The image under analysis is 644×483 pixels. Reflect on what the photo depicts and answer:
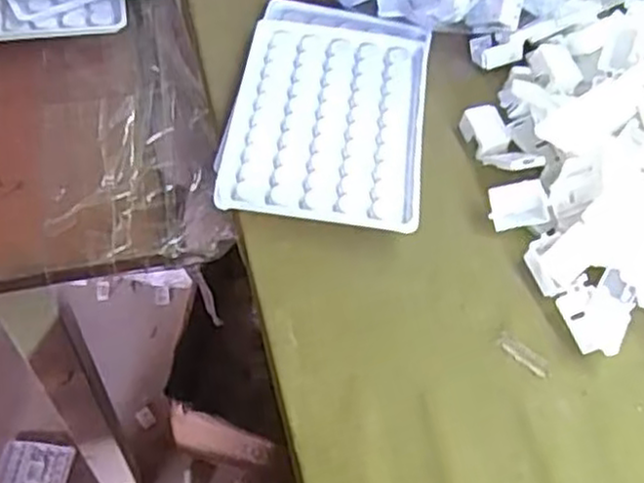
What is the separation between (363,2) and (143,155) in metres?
0.151

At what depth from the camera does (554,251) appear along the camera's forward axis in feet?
1.138

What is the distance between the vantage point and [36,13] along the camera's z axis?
1.401 feet

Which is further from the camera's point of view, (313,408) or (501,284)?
(501,284)

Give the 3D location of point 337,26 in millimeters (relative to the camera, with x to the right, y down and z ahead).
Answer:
(8, -119, 418)

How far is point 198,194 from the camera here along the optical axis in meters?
0.413

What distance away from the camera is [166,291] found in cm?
115.4

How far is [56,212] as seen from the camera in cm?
40.3

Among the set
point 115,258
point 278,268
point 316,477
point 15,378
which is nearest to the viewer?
point 316,477

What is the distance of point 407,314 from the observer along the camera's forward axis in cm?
33.9

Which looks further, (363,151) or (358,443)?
(363,151)

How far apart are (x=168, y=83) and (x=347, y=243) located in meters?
0.162

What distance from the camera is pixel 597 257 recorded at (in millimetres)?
345

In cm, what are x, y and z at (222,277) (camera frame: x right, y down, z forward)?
(-14.0, 5.1, 107.6)

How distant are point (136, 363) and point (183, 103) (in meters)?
0.784

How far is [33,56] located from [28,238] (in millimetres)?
127

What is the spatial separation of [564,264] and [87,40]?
0.999 ft

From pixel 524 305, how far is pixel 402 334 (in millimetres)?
60

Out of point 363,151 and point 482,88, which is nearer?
point 363,151

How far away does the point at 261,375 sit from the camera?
1.007 m

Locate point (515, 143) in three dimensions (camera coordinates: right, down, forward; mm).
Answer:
(99, -50, 388)

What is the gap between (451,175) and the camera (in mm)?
375

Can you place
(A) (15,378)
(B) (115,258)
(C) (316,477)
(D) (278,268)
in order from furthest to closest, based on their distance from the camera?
(A) (15,378)
(B) (115,258)
(D) (278,268)
(C) (316,477)
